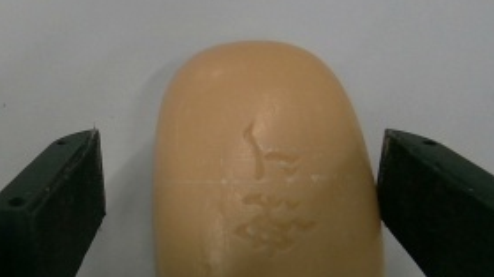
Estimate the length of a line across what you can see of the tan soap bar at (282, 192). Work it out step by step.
True size ≈ 5.2 cm
Edge pixels: (154, 192), (374, 192)
Size in the image = 374 - 154 = 220 px
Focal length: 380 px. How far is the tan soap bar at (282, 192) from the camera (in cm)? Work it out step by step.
Distance = focal length × true size / size in the image = 380 × 5.2 / 220 = 9.0 cm
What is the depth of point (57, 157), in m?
0.079
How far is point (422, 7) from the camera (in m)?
0.136
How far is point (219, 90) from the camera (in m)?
0.100
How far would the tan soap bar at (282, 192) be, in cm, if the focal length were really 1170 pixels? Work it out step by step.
Distance = focal length × true size / size in the image = 1170 × 5.2 / 220 = 27.7 cm
